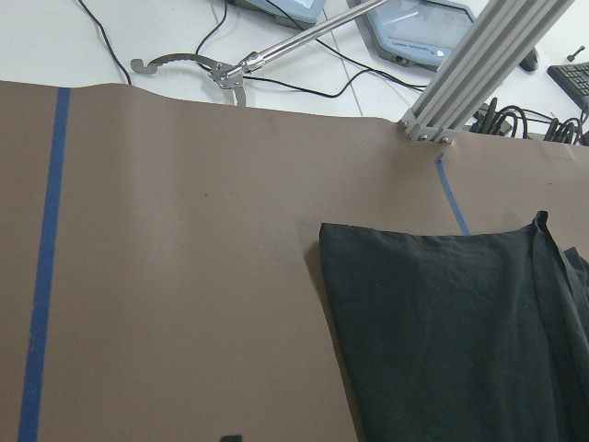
**Question:** i need the depth for point <82, 277>
Answer in cm.
**Answer:** 31.0cm

**Question:** Would you say point <418, 16> lies more than 200cm from where the camera is? (yes/no)
**Answer:** no

**Question:** Compared to point <477, 269>, how much farther from the lens is point <441, 156> (cm)?
**Answer:** 8.3cm

**Question:** how about point <559, 180>, is it farther than 39cm from the camera
(yes/no)
**Answer:** yes

